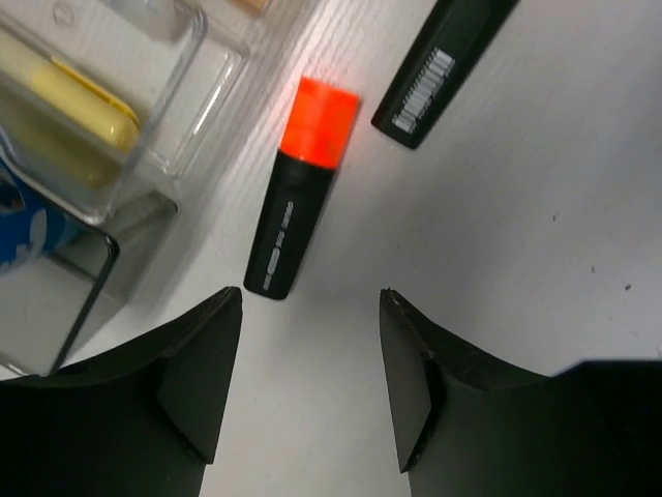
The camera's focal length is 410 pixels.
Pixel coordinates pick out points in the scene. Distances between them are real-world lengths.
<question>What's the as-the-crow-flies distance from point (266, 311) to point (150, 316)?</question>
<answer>About 0.067 metres</answer>
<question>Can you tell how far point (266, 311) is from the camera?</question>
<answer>About 0.220 metres</answer>
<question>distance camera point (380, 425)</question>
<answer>About 0.241 metres</answer>
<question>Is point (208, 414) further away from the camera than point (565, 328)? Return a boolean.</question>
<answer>False</answer>
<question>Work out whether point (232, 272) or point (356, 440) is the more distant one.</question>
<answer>Point (356, 440)</answer>
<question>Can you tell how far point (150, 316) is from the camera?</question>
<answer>About 0.228 metres</answer>
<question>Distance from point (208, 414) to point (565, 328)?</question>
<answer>About 0.187 metres</answer>
